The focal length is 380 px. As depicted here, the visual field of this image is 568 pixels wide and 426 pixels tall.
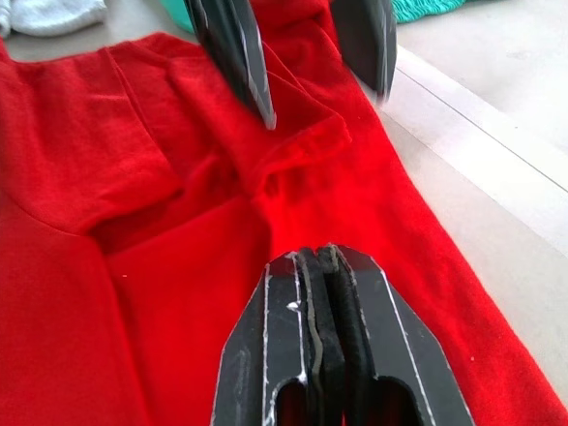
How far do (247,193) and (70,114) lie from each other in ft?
0.364

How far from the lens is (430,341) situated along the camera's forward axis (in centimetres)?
6.3

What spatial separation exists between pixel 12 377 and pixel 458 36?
0.303 metres

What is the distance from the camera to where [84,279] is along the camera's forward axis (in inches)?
5.67

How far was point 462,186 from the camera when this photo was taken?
17.9 centimetres

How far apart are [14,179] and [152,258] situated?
0.081 m

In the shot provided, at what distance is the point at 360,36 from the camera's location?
156mm

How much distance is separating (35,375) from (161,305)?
0.046 metres

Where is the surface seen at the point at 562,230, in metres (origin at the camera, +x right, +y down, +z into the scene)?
(0.122, 0.008, 0.165)

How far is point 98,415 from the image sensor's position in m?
0.118

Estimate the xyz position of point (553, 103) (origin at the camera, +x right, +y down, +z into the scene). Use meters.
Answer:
(0.155, -0.063, 0.217)

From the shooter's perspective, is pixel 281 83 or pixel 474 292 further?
pixel 281 83

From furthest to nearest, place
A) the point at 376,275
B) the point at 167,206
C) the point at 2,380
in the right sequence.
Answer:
the point at 167,206 → the point at 2,380 → the point at 376,275

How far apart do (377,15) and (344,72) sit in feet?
0.202

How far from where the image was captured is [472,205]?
0.172 meters

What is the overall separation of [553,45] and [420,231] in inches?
7.64

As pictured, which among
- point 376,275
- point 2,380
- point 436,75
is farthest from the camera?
point 436,75

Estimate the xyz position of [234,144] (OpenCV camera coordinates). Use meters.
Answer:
(-0.024, -0.032, 0.181)

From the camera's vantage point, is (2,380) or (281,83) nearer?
(2,380)

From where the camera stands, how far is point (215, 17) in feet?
0.423

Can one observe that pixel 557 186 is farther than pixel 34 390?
Yes

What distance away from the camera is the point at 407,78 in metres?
0.228

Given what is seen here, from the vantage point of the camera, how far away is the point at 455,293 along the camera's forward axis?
0.139 metres
